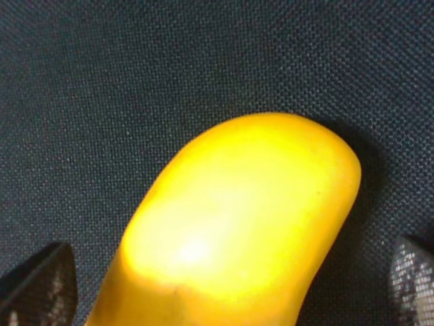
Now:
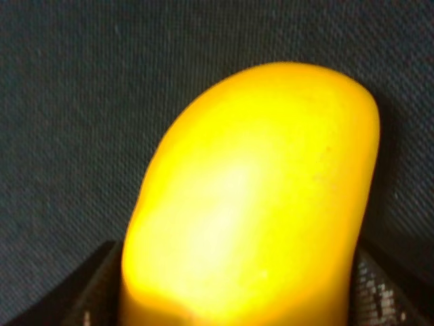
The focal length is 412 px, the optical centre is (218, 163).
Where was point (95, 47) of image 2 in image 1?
[118, 155]
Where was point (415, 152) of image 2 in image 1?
[388, 205]
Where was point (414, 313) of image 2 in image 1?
on the gripper
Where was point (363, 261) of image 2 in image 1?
on the gripper
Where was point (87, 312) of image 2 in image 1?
on the gripper
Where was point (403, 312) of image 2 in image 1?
on the gripper
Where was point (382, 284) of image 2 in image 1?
on the gripper
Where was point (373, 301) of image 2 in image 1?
on the gripper
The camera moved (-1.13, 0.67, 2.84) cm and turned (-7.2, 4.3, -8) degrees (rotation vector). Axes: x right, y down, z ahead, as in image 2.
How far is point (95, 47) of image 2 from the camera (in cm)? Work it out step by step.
Same point in image 1: (118, 155)
Lens distortion: small
Corrected for the turn = (118, 155) rotated by (7.2, -4.3, 8) degrees = (89, 86)
Parallax in y = 86 − 47 = 39 px
Pixels from centre = 86 − 163 = -77 px
Depth = (focal length × move down − pixels from centre × move ahead) ÷ parallax = (412 × 0.67 − (-77) × 2.84) ÷ 39 = (276.04 − (-218.68)) ÷ 39 = 494.72 ÷ 39 = 12.7 cm
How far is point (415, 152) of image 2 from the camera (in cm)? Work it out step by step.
Same point in image 1: (388, 205)
Lens distortion: small
Corrected for the turn = (388, 205) rotated by (7.2, -4.3, 8) degrees = (348, 173)
Parallax in x = 348 − 415 = -67 px
Pixels from centre = 348 − 218 = 130 px
Depth = (focal length × move right − pixels from centre × move ahead) ÷ parallax = (412 × (-1.13) − 130 × 2.84) ÷ (-67) = (-465.56 − 369.2) ÷ (-67) = -834.76 ÷ (-67) = 12.5 cm
